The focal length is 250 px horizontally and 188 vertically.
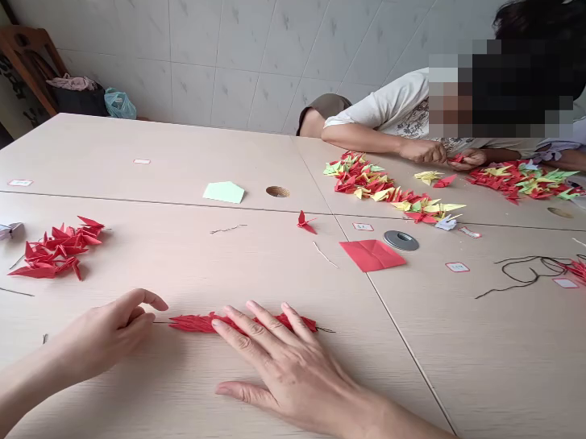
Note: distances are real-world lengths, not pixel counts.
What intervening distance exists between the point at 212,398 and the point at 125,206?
39.4 centimetres

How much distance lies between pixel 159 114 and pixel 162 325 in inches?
79.58

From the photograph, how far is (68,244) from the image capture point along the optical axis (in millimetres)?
281

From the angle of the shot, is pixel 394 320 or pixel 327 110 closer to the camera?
pixel 394 320

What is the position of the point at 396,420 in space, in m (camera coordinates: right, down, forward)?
(0.081, 0.211, 0.205)

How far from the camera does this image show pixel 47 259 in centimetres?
25.5

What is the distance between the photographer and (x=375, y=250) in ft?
1.607

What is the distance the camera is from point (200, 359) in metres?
0.234

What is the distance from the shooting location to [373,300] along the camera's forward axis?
0.389 meters

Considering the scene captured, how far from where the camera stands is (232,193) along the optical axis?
1.684ft

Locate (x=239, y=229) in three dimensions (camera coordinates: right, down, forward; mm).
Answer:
(-94, 23, 439)

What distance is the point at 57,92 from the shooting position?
1.178m

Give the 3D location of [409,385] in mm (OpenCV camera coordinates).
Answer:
(124, 241, 292)

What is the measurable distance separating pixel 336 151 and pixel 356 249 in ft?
1.794

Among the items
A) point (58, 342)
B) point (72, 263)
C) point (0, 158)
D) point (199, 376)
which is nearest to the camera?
point (58, 342)

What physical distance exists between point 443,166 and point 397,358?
0.822 m

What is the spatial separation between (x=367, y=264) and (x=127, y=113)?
5.315 feet

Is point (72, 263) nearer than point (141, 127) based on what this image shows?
Yes

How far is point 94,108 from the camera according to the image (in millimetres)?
1291

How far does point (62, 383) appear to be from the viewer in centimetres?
12.9

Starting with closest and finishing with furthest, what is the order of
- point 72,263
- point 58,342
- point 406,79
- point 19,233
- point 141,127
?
point 58,342, point 72,263, point 19,233, point 141,127, point 406,79

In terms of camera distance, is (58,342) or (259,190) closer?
(58,342)

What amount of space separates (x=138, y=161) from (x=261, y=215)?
34.0 centimetres
